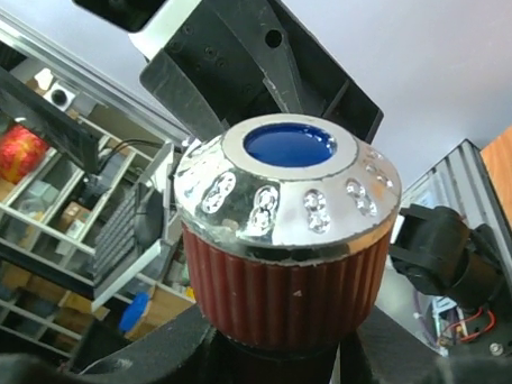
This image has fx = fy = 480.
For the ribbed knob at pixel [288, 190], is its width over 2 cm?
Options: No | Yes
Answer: Yes
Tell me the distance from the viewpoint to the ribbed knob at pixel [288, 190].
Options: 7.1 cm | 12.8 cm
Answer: 7.1 cm
